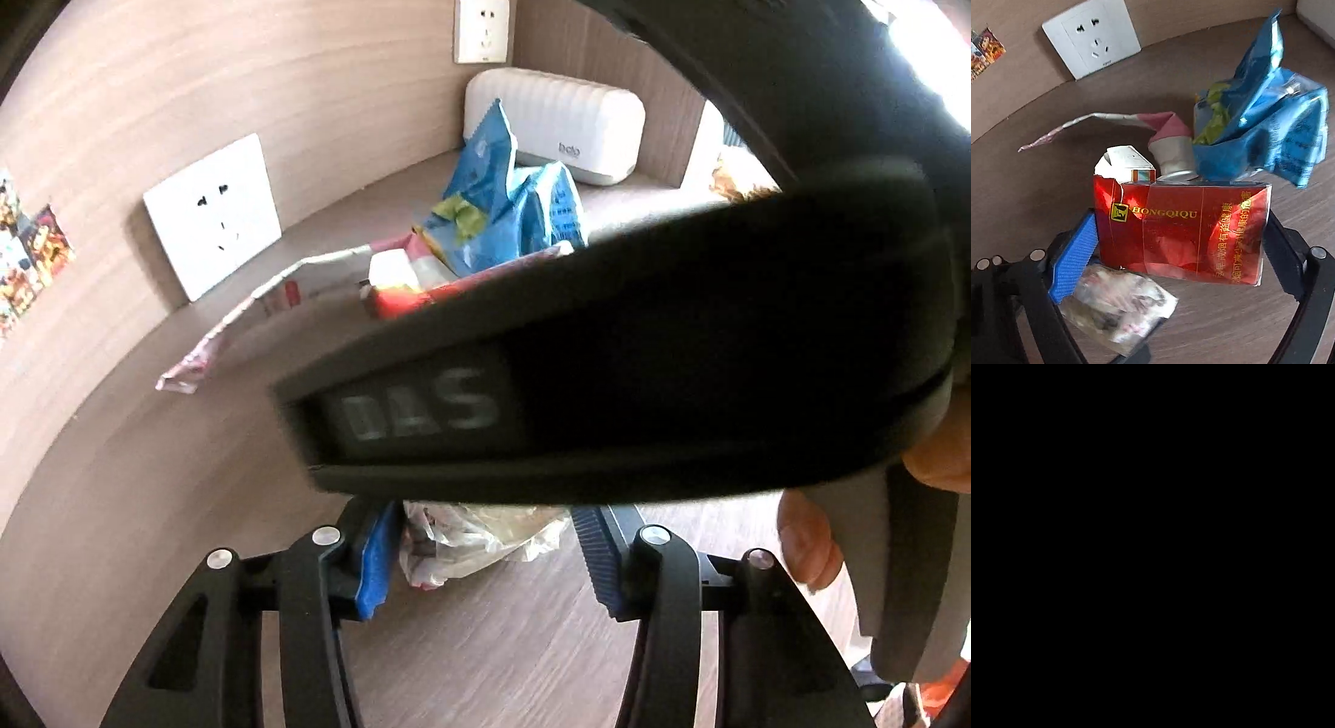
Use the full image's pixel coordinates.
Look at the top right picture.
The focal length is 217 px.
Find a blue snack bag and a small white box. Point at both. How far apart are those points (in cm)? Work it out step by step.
Blue snack bag: at (1263, 127), depth: about 9.3 cm
Small white box: at (1125, 162), depth: about 11.2 cm
Gap across the image: about 6.8 cm
Depth gap = 11.2 - 9.3 = 1.9 cm
Total distance = sqrt(gap across the image^2 + depth gap^2) = sqrt(6.8^2 + 1.9^2) = 7.1 cm
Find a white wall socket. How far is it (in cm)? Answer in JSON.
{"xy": [1092, 32], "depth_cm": 18.5}
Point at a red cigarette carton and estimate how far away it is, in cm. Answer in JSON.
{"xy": [1182, 229], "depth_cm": 9.3}
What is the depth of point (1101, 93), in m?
0.209
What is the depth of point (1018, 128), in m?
0.216
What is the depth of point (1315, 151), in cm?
9.6
